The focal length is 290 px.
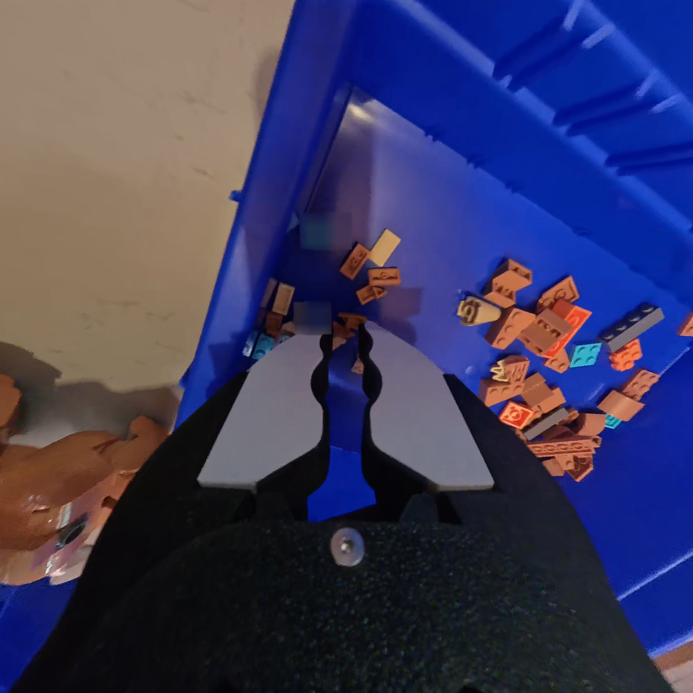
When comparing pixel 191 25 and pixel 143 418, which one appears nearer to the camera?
pixel 191 25

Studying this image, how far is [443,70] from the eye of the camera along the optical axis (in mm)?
88

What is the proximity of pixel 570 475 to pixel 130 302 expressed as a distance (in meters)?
0.326

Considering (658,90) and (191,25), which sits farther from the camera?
(191,25)

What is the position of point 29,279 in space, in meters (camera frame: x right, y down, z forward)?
(-0.152, -0.032, 0.139)

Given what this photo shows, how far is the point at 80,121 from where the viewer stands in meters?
0.115

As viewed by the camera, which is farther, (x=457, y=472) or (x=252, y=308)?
(x=252, y=308)

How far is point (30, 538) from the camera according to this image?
0.123 metres

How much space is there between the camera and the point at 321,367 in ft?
0.326

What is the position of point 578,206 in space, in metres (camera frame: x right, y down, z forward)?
(0.101, -0.061, 0.127)

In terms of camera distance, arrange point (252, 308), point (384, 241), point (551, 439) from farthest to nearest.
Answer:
point (551, 439) > point (384, 241) > point (252, 308)

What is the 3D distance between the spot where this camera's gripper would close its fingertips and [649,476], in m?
0.227

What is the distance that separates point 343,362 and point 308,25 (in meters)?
0.137

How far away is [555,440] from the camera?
0.664ft

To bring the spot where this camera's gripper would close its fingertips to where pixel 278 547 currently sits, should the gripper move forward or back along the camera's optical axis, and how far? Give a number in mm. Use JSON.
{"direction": "back", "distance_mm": 95}

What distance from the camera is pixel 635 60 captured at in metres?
0.061

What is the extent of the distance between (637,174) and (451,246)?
69 millimetres

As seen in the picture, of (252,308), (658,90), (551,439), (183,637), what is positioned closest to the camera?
(183,637)

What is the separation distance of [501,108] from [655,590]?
27.4 cm

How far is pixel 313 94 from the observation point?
0.259ft

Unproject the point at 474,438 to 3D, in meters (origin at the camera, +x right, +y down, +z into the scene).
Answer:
(0.033, 0.023, 0.074)

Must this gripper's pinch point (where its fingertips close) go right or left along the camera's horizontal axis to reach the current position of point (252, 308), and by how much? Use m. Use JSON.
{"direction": "left", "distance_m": 0.034}

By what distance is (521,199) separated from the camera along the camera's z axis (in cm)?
14.2

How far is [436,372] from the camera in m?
0.096

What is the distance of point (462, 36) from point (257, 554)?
0.412 feet

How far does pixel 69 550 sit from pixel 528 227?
278 mm

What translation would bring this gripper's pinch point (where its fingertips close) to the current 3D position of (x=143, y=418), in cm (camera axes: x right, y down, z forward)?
(-12.4, 5.3, 3.4)
